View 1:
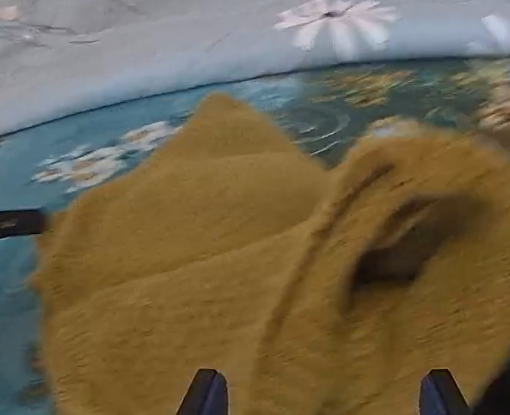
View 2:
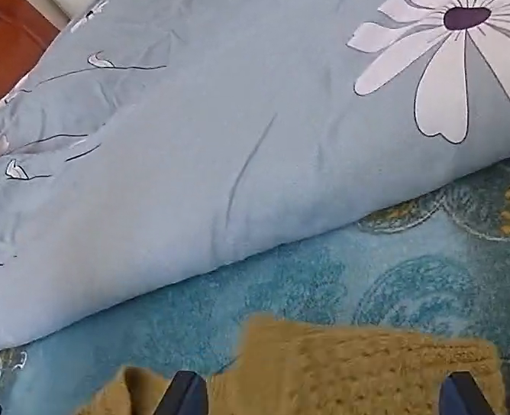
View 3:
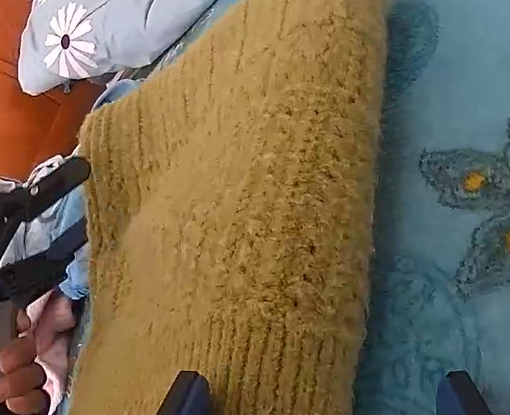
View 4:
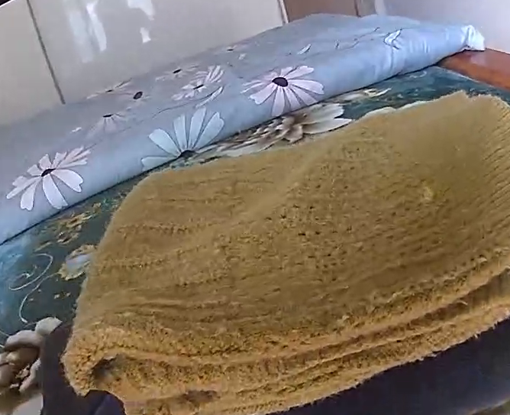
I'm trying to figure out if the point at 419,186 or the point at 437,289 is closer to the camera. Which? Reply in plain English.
The point at 437,289.
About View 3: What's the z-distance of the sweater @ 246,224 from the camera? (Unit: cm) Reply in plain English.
Somewhere near 15.0 centimeters.
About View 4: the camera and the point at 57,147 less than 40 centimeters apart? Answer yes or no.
No
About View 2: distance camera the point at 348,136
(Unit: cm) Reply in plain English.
It's 28.4 centimeters away.
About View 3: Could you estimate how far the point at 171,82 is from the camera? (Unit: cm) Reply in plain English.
It's roughly 26.4 centimeters from the lens.
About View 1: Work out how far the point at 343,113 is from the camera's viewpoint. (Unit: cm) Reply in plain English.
The point at 343,113 sits about 51.0 centimeters away.
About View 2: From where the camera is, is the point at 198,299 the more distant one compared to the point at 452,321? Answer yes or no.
Yes
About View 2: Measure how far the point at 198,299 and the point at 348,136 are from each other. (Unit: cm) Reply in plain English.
They're about 17.6 centimeters apart.
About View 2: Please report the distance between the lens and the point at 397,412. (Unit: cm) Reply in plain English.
Roughly 17.9 centimeters.
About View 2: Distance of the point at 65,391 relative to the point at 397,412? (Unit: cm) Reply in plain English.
Looks like 37.1 centimeters.
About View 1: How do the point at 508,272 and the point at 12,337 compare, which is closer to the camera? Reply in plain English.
the point at 508,272
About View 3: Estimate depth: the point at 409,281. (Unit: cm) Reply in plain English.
Estimated at 14.3 centimeters.
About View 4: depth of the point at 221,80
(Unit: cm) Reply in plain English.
I'd estimate 98.2 centimeters.
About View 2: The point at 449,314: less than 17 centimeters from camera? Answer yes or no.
No
